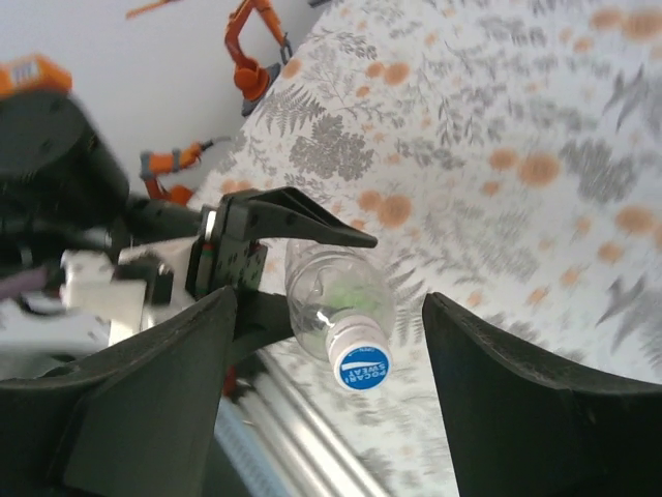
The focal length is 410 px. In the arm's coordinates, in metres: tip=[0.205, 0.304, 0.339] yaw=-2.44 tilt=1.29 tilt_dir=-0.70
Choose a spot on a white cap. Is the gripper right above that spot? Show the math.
White cap: pixel (359, 354)
Where the gripper would land: (495, 369)
Error right in the picture: about -0.014 m
Error up in the picture: about -0.013 m (measured parallel to the ground, though from here the point appears above the landing spot)
Picture right, in the arm's axes = (cos(yaw), sin(yaw)) = (cos(-2.44), sin(-2.44)) = (-0.764, -0.645)
Picture up, in the arm's axes = (-sin(yaw), cos(yaw)) = (0.645, -0.764)
Move = error right * picture right + error up * picture up = -0.014 * (-0.764, -0.645) + (-0.013) * (0.645, -0.764) = (0.002, 0.019) m
New position = tip + move = (0.205, 0.304) + (0.002, 0.019) = (0.207, 0.323) m
Distance to move = sqrt(0.002^2 + 0.019^2) = 0.019 m
Lined up (within 0.02 m)? 0.019 < 0.02, so yes
